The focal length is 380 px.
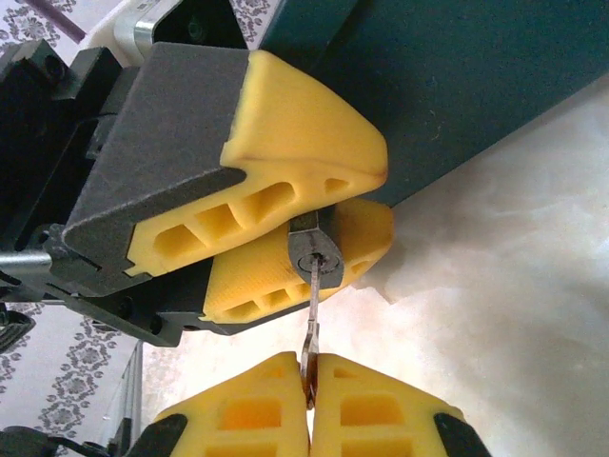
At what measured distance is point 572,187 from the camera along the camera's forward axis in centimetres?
10.6

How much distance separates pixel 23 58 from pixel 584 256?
5.83 inches

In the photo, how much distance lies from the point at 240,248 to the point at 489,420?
84 millimetres

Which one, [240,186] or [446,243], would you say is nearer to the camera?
[240,186]

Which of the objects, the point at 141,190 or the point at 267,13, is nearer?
the point at 141,190

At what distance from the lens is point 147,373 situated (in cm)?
50.8

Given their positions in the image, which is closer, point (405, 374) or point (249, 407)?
point (249, 407)

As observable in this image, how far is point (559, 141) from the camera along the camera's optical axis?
0.115 m

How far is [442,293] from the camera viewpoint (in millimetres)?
132

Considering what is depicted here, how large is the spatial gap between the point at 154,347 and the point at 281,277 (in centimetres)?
50.9

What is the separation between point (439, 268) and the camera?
5.42 inches

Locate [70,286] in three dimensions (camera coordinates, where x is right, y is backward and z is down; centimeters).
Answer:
(-5.6, -8.9, 1.3)

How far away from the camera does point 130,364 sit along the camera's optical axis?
674mm

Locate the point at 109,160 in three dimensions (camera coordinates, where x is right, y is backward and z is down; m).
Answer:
(-0.039, -0.075, -0.015)

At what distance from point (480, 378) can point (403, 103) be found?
84 millimetres

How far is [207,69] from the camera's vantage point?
0.079 meters

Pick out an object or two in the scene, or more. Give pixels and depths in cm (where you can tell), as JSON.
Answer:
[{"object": "thin silvery key", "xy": [311, 319]}, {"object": "tiny dark grey padlock", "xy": [314, 255], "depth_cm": 9.8}]

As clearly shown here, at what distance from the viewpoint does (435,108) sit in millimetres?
114
